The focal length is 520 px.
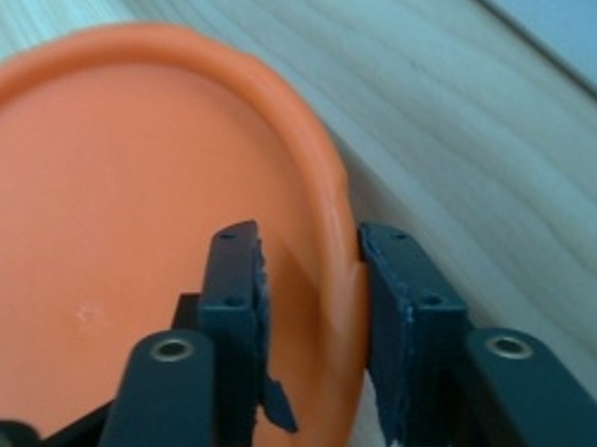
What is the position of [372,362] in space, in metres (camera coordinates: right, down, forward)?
(0.012, 0.024, 0.089)

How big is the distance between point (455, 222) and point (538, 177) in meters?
0.03

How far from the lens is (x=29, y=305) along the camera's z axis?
0.12 meters

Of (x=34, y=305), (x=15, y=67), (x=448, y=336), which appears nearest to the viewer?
(x=448, y=336)

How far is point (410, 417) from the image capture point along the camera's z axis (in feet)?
0.24

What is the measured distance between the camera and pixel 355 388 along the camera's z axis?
89 millimetres

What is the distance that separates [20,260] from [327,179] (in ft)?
0.28

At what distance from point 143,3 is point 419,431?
160 mm

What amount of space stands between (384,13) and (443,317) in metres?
0.12

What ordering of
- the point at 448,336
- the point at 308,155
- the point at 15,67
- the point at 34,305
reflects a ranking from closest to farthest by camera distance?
the point at 448,336, the point at 308,155, the point at 34,305, the point at 15,67

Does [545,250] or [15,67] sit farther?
[15,67]

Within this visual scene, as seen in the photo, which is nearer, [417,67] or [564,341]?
[564,341]

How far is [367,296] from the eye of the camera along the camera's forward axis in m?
0.09

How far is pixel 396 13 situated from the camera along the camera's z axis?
15.9 centimetres

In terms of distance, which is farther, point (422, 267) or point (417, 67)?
point (417, 67)

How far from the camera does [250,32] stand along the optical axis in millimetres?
163

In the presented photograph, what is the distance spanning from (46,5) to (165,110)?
3.31 inches

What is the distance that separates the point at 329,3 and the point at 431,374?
128 millimetres

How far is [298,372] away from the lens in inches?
3.77

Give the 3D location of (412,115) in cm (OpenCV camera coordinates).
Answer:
(3.1, -3.0, 14.6)

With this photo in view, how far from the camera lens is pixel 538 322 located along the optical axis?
12.3cm

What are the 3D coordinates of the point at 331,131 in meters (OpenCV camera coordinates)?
(0.009, -0.026, 0.147)

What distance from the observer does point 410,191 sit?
139 millimetres
